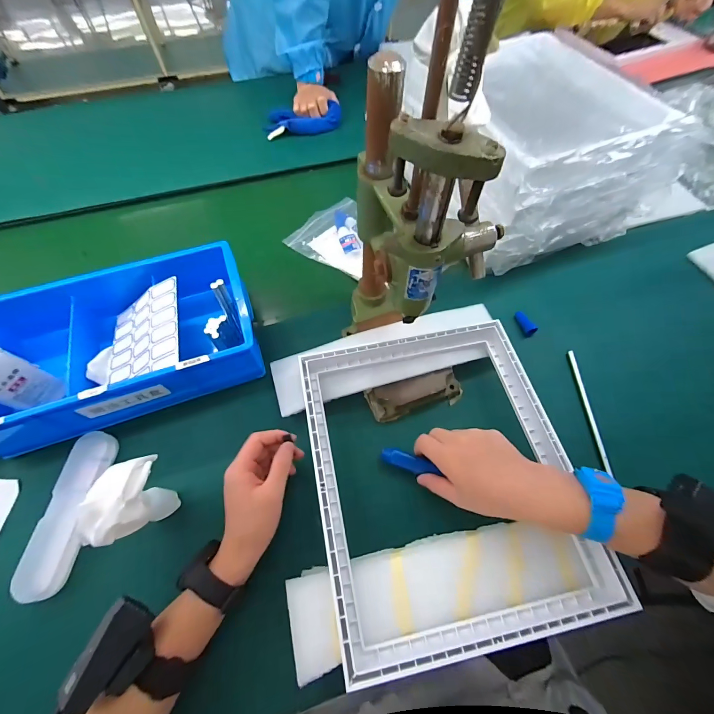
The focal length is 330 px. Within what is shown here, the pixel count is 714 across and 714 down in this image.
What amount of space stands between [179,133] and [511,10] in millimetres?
1109

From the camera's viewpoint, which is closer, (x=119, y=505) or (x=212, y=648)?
(x=119, y=505)

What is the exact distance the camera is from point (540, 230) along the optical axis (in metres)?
0.47

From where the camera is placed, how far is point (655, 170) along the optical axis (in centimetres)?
48.2

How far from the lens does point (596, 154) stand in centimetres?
40.8

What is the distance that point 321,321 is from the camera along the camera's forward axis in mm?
597

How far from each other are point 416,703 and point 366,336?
46.3 cm

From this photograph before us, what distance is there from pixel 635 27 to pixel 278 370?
137.8 cm

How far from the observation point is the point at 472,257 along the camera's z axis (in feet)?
1.13

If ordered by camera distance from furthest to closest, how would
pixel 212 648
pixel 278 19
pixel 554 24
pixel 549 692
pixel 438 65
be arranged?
pixel 554 24, pixel 278 19, pixel 549 692, pixel 212 648, pixel 438 65

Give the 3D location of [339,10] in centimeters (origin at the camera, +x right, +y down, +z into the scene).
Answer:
(-4.2, -85.1, 82.0)

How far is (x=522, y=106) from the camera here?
52.9 centimetres

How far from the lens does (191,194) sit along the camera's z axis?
670 millimetres

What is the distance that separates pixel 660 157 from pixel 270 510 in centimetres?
68.7

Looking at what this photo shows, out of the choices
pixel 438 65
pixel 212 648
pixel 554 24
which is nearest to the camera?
pixel 438 65

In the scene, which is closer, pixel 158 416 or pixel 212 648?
pixel 212 648

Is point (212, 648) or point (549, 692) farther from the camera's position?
point (549, 692)

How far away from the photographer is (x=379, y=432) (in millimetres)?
447

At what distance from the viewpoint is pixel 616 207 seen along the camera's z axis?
1.664 feet

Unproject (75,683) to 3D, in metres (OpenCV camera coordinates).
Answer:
(-0.219, 0.253, 0.259)

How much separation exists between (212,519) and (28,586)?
181 millimetres

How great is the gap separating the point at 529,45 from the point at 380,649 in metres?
0.86

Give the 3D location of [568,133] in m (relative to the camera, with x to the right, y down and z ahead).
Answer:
(0.321, -0.339, 0.506)
